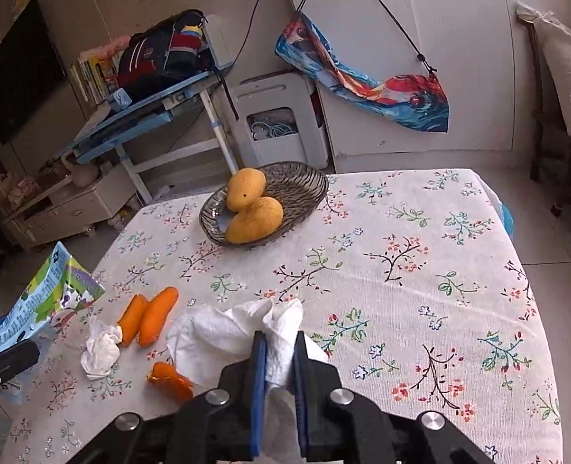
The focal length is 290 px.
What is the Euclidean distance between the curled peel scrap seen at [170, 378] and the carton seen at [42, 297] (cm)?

approximately 10.8 centimetres

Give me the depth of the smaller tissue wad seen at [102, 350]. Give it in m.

approximately 0.207 metres

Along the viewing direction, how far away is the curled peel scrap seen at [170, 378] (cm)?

approximately 17.3 centimetres

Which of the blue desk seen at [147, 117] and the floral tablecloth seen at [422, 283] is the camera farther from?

the blue desk

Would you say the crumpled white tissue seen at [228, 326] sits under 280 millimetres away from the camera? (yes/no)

yes

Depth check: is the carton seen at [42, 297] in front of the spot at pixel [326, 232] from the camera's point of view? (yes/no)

yes

